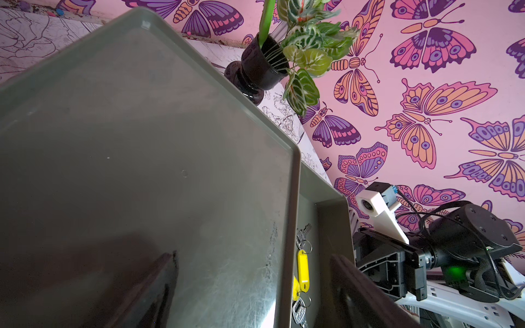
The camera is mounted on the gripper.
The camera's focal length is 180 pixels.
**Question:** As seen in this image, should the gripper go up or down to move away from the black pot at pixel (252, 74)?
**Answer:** down

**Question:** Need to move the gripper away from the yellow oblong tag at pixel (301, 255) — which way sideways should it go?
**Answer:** left

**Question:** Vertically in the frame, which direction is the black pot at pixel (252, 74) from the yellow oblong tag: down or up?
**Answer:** up

